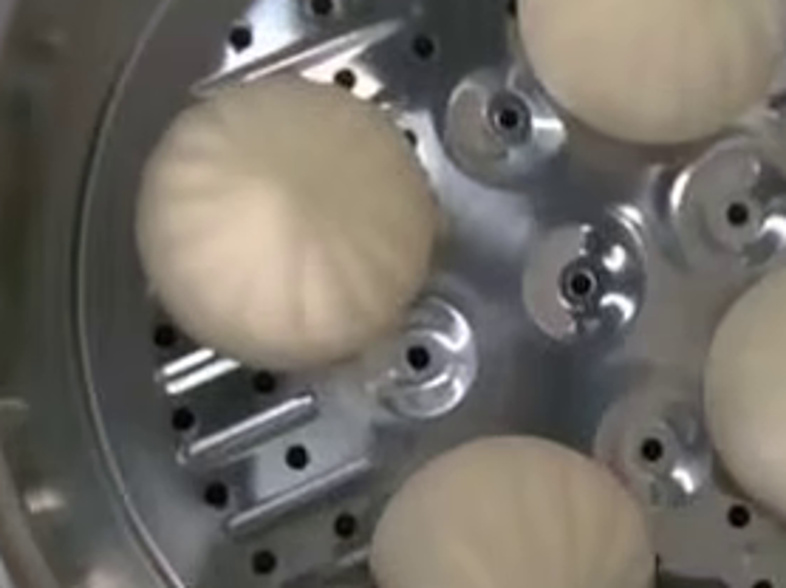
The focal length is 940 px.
- How much is the width of the others?
- Roughly 7.3 centimeters.
- please estimate depth for the others
- Roughly 21.8 centimeters.
- What depth does the camera see the perforated tray at?
- Roughly 26.6 centimeters.
- Distance of the perforated tray at (575, 286) relative to the others at (286, 221)?
- Roughly 8.6 centimeters.
